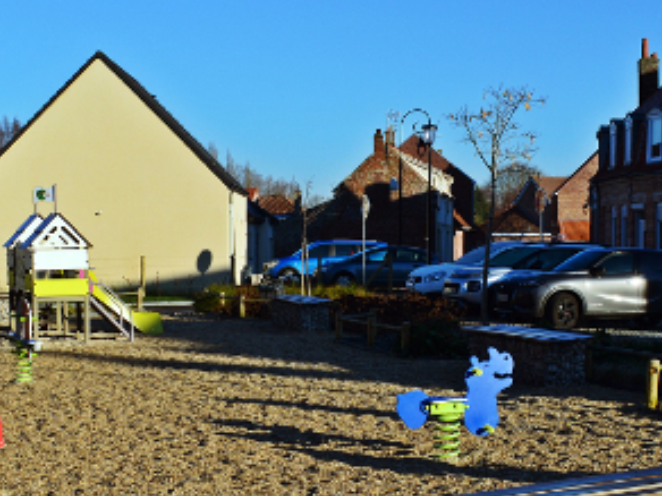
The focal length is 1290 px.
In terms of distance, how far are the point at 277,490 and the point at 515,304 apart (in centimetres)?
1363

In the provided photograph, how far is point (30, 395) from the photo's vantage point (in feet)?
53.4

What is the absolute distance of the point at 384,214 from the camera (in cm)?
6194

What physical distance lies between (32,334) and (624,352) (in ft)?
32.8

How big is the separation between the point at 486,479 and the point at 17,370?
11.0 m

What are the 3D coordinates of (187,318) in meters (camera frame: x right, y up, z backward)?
(-3.41, -1.66, -30.29)

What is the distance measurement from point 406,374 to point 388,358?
93.2 inches

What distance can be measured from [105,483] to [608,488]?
462 centimetres

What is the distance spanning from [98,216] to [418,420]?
3200 cm

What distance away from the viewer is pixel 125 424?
13.5m

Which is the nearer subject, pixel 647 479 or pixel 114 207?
pixel 647 479

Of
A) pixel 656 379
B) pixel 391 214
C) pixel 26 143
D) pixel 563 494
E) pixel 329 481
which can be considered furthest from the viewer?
pixel 391 214

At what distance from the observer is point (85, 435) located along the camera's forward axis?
12806 mm

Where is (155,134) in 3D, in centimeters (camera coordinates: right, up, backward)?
(-570, 365, -4182)

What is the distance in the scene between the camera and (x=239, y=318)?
3000cm

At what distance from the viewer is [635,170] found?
4317 cm

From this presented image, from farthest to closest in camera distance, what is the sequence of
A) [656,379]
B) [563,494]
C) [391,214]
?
[391,214] → [656,379] → [563,494]

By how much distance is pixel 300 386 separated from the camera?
54.0 feet

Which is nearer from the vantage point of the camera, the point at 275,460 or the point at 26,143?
the point at 275,460

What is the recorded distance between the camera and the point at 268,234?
196 ft

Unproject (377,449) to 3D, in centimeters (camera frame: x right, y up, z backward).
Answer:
(42, -185, -1173)

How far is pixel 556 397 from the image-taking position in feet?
49.3
